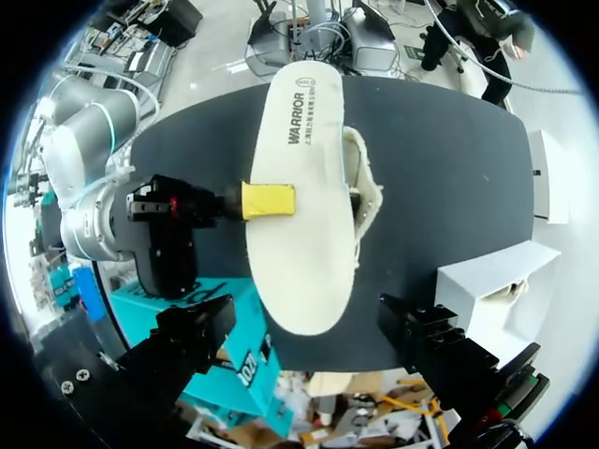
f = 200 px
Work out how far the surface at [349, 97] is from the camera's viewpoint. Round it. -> Around 0.31 m.
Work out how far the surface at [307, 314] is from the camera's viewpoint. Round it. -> Around 0.15 m.
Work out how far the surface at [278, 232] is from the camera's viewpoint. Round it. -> Around 0.15 m.
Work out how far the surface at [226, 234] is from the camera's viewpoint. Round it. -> Around 0.38 m.
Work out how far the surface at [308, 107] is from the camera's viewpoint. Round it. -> Around 0.14 m.
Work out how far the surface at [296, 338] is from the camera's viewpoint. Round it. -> Around 0.41 m.
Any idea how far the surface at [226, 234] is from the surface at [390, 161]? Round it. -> Around 0.35 m.
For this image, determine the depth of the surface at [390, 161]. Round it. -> Around 0.32 m.
